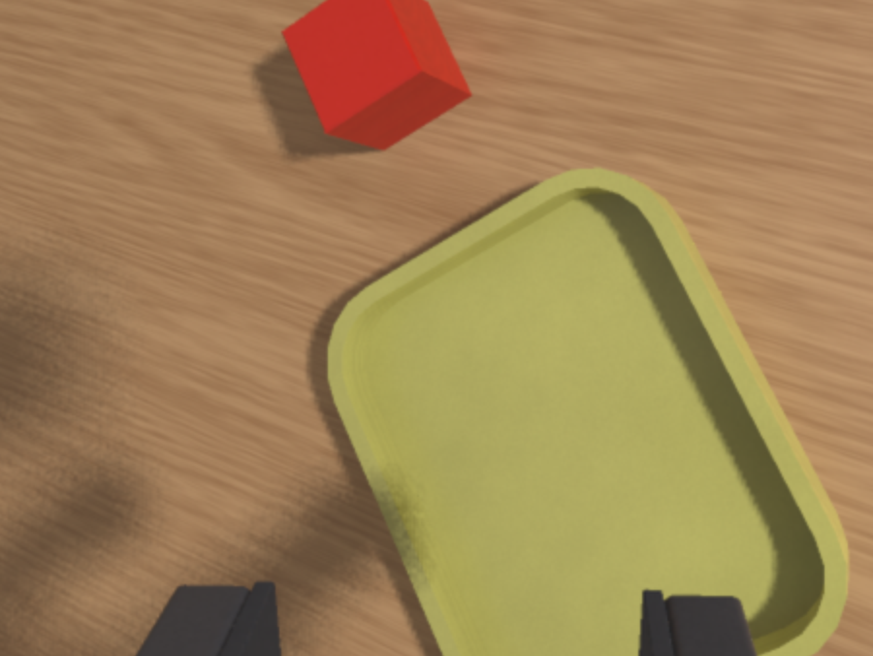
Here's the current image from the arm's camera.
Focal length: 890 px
### Q: lateral offset of the block near <375, 63> from the end effector's fingertips.
(a) right 3.0 cm
(b) left 3.0 cm
(b)

### how far forward along the approach axis is the block near <375, 63> relative to the finger tips
(a) 6.9 cm
(b) 2.2 cm
(c) 12.0 cm
(d) 3.9 cm
(c)

### Lateral offset, tool tip to the tray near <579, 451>?
Right 1.8 cm

### So how far away from us is the tray in this picture?
(a) 42.2 cm
(b) 21.4 cm
(c) 83.1 cm
(d) 10.9 cm
(b)

